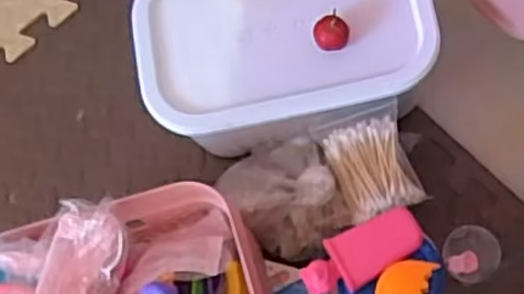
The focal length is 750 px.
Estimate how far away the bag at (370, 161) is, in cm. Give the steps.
Opposite edges: (352, 114), (385, 210)
Real size ≈ 8.6 cm
Size in the image = √((385 - 352)² + (210 - 114)²) = 102 px
Distance from the camera = focal length × real size / size in the image = 750 × 8.6 / 102 = 63.2 cm
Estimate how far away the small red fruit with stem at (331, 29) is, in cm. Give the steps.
Opposite edges: (332, 10), (332, 51)
Real size ≈ 3.4 cm
Size in the image = 51 - 10 = 41 px
Distance from the camera = focal length × real size / size in the image = 750 × 3.4 / 41 = 62.2 cm
